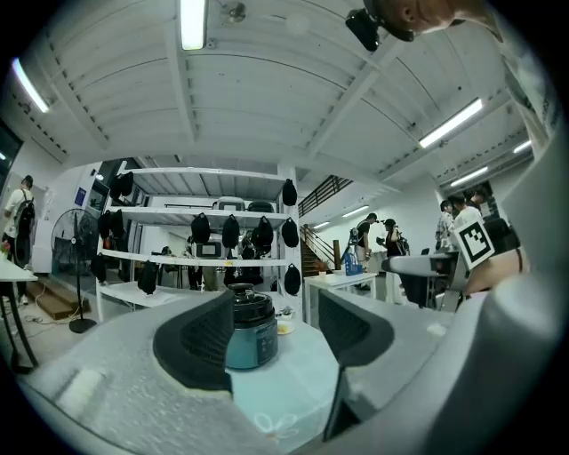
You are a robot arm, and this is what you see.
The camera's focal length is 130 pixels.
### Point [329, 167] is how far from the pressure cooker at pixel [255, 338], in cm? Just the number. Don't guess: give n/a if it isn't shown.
272

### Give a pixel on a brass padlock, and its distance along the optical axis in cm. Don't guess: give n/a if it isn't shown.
n/a

